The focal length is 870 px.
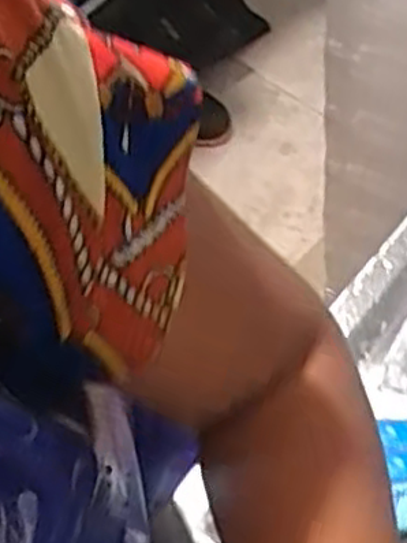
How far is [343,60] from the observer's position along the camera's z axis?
101.4cm

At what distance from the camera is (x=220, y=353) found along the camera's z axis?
1.088 feet

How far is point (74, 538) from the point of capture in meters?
0.315

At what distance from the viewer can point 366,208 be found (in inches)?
48.48

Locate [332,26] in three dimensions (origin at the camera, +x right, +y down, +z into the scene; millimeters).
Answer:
(143, -267, 979)

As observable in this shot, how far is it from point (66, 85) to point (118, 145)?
0.025m

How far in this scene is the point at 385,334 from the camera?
55.9 centimetres

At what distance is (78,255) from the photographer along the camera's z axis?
26.1 cm

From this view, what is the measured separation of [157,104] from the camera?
0.277m

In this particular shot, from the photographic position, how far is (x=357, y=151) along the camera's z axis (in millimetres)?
1105

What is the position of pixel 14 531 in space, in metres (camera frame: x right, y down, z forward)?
(-0.058, 0.080, 0.266)

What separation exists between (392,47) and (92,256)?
775mm

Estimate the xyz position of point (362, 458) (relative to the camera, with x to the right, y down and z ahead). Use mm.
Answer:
(61, 72, 326)

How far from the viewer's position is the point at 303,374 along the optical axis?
335 mm
